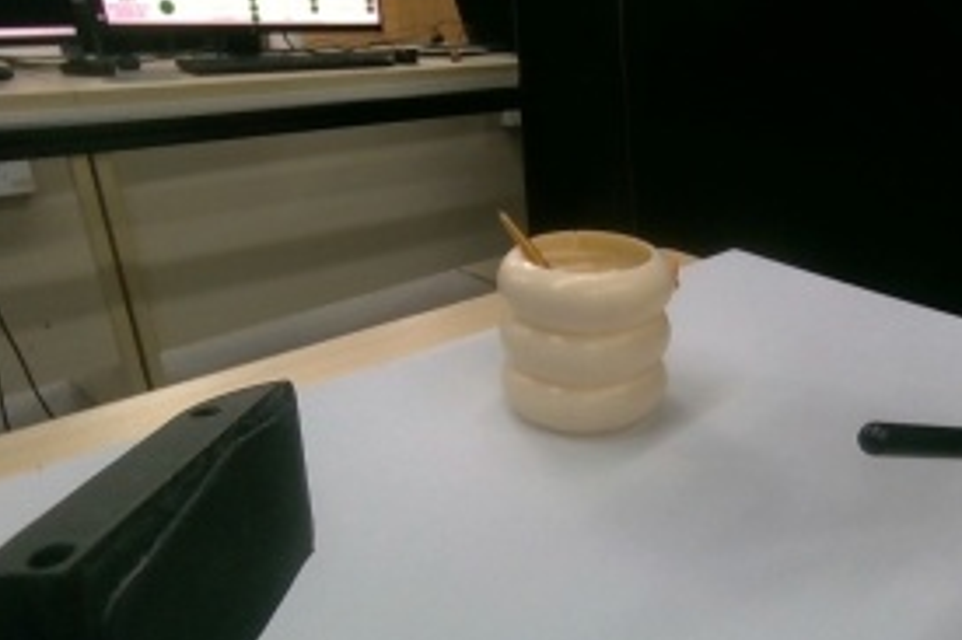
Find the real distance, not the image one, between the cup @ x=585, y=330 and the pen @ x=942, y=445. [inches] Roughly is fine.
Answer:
Roughly 8 in.
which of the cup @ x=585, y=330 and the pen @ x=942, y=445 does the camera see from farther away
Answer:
The cup, it's more distant.
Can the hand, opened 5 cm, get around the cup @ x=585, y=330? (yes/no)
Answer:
no
